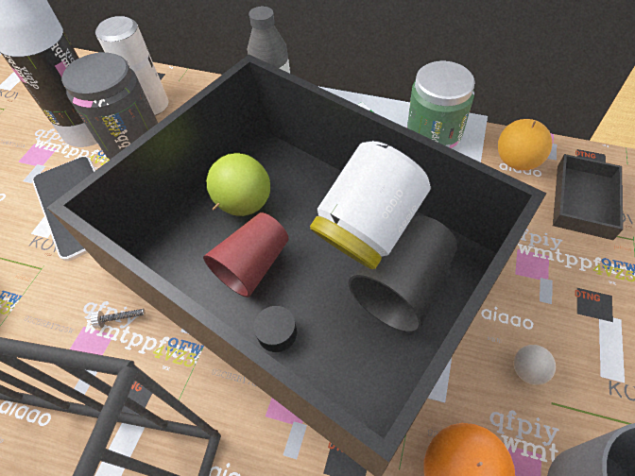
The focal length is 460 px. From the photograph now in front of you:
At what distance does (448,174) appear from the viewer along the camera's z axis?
0.503 metres

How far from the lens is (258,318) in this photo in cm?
49.4

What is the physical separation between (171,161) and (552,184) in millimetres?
496

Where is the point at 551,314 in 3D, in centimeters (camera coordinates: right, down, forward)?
(26.5, 8.6, 50.3)

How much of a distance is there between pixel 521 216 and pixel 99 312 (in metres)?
0.459

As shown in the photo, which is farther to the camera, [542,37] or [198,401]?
[542,37]

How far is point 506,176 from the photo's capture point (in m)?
0.463

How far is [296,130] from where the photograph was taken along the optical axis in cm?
63.2

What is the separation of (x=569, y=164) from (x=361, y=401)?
42.8 centimetres

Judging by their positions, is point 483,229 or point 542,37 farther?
point 542,37

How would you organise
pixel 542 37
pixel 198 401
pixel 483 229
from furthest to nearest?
1. pixel 542 37
2. pixel 483 229
3. pixel 198 401

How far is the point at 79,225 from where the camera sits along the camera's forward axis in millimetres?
459

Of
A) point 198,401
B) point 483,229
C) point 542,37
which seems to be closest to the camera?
point 198,401

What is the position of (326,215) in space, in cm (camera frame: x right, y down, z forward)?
(0.9, -2.0, 42.2)

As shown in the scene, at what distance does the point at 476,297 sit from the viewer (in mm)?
391

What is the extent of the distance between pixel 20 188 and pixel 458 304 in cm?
59.8

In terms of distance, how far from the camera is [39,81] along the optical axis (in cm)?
59.4

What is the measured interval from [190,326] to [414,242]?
23.9cm

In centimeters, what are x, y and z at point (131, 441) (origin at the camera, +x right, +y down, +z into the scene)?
(-18.0, 19.9, 46.1)

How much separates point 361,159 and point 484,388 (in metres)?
0.268

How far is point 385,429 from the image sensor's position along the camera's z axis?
44.7cm

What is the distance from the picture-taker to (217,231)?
58.9cm
